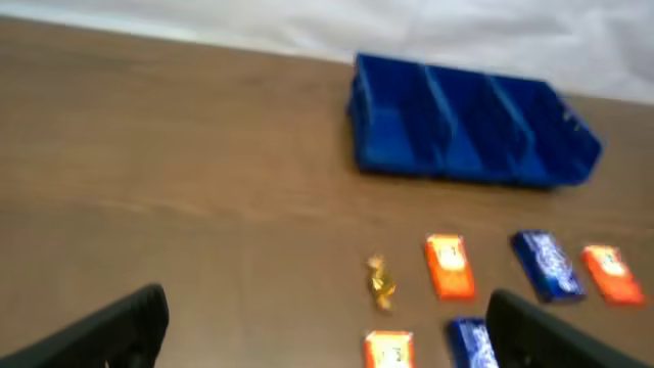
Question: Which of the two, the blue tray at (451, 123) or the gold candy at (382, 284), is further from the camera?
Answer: blue tray

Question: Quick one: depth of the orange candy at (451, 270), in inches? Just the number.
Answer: 13.2

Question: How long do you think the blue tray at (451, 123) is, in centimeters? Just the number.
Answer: 30.7

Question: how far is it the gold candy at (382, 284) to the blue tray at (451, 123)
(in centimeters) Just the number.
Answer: 19.5

